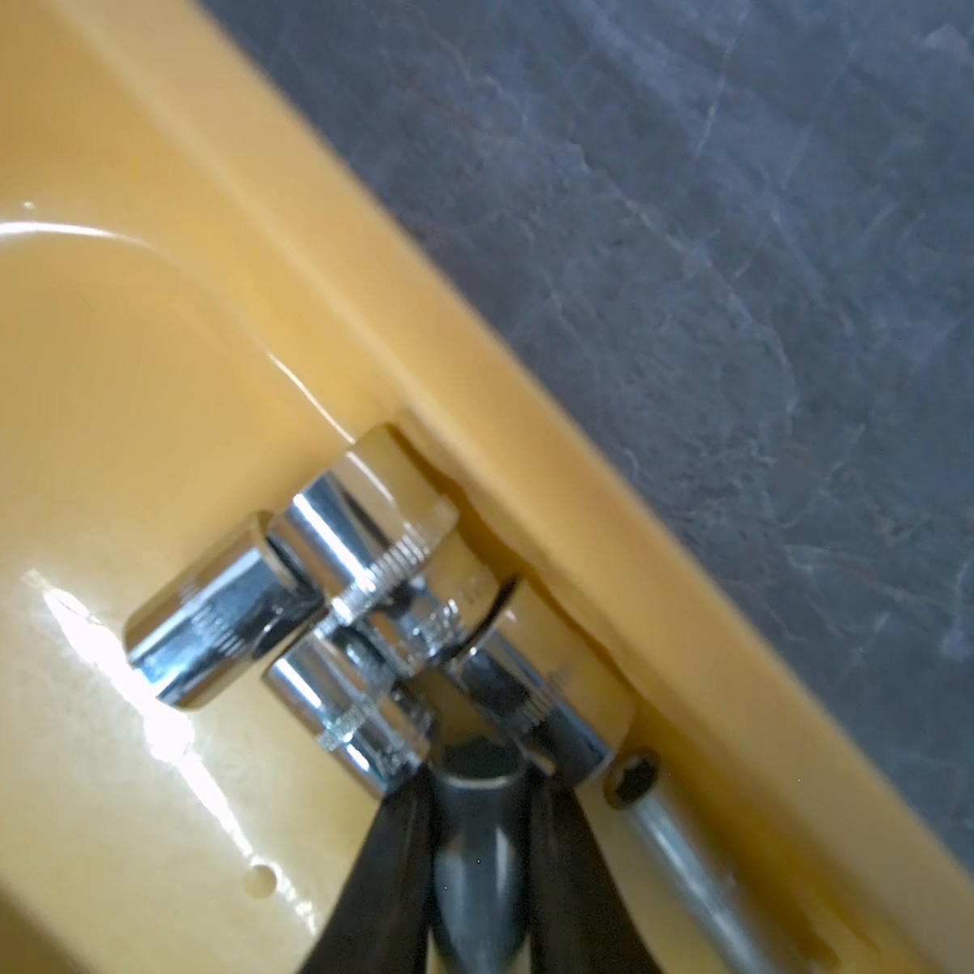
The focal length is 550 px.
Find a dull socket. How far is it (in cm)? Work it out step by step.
Position in the image: (477, 851)
Opposite edges: (435, 854), (528, 854)
Span in pixels = 528 - 435 = 93 px
Actual span: about 1.3 cm
Distance from the camera = focal length * actual span / span in pixels = 550 * 1.3 / 93 = 7.7 cm
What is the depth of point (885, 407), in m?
0.099
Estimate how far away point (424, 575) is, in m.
0.075
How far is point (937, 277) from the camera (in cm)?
9.7
